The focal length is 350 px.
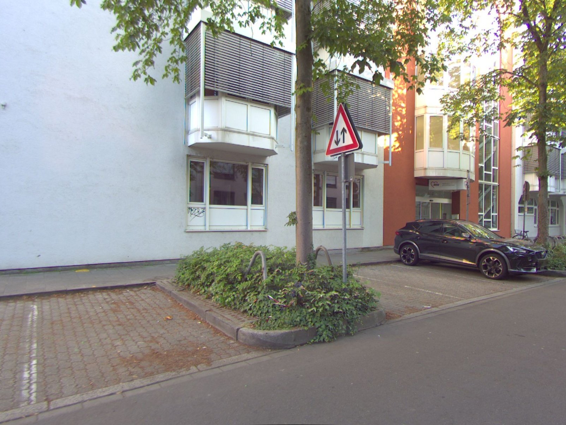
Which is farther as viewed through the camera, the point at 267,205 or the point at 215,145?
the point at 267,205

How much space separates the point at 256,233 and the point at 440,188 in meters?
10.8

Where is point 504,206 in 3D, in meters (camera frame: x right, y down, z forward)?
(14.70, -0.40, 22.58)

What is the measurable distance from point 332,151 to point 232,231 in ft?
20.5

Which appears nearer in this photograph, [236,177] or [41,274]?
[41,274]

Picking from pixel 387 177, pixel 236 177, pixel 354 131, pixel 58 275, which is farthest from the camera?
pixel 387 177

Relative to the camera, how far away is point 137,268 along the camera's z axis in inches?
349

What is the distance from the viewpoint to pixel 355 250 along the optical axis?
44.2 feet

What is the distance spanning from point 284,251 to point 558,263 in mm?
8944

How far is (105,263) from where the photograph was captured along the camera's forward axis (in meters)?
9.02

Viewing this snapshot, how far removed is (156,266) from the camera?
9.12m

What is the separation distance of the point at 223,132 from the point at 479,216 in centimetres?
1794

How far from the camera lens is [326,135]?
5551 millimetres

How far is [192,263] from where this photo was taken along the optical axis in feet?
22.1

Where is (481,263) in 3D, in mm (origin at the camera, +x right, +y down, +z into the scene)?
(5567, 1363, 9533)

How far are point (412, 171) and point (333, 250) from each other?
6433mm

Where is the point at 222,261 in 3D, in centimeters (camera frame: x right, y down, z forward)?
(-103, 80, 599)

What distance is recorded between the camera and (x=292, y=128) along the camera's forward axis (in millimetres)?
5445

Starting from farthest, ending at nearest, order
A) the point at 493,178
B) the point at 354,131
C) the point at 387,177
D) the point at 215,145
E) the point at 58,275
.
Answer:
the point at 493,178 → the point at 387,177 → the point at 215,145 → the point at 58,275 → the point at 354,131

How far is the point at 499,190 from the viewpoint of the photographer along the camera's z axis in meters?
22.2

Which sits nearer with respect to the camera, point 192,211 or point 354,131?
point 354,131

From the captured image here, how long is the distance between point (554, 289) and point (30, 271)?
1172 cm

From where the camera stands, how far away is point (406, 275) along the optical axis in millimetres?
8923
